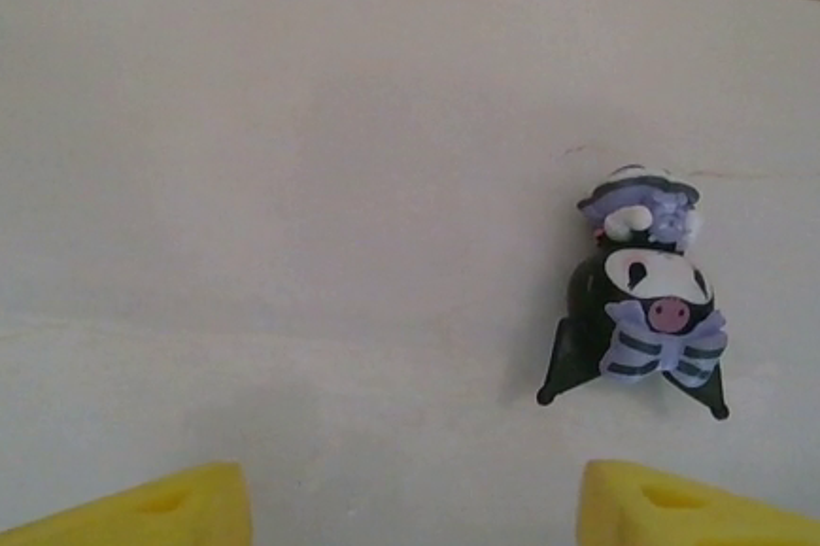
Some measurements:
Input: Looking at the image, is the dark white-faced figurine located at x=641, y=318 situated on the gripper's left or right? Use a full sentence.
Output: In this image, the dark white-faced figurine located at x=641, y=318 sits on the gripper's right.
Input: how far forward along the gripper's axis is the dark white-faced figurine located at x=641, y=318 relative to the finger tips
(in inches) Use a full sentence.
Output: Looking down the gripper's axis, the fingertips are behind the dark white-faced figurine located at x=641, y=318 by 3.3 inches.
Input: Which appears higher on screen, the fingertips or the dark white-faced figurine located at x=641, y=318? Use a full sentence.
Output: The dark white-faced figurine located at x=641, y=318 is higher in the 2D image.
